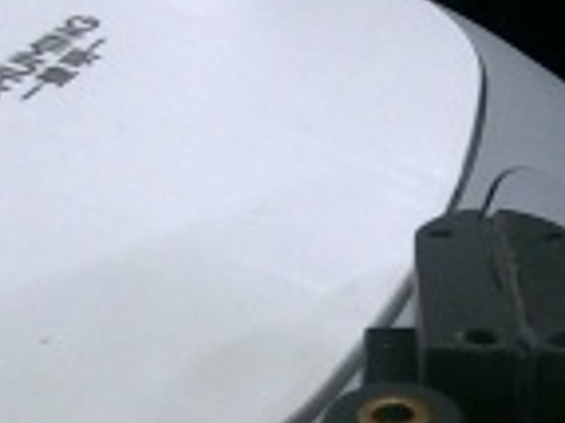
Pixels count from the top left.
Question: So how far away from us is the point at column 171, row 116 in this picture?
Answer: 16.2 cm

Question: I need the depth offset of the point at column 37, row 9 relative to the point at column 239, row 199, please.
Answer: 4.4 cm

Question: What's the camera's distance to the white lid at column 5, row 156?
Answer: 15.0 cm

Question: Roughly how far is the point at column 88, row 73 from the white lid at column 5, row 156 in the actual scene?
Answer: 2.8 cm

